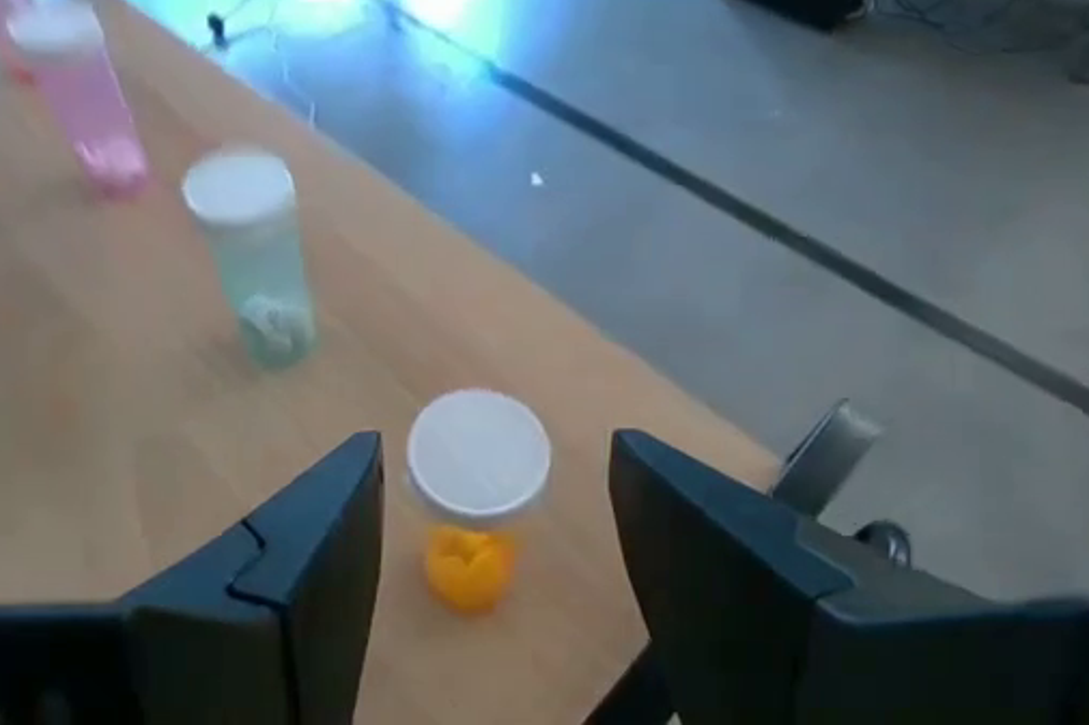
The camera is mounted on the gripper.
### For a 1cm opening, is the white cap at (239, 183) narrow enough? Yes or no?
no

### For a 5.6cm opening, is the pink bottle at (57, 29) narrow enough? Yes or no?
yes

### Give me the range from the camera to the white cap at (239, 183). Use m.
That's 0.172m.

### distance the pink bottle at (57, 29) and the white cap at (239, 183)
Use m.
Approximately 0.103m.

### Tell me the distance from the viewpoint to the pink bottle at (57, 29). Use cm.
I'd estimate 21.7cm.

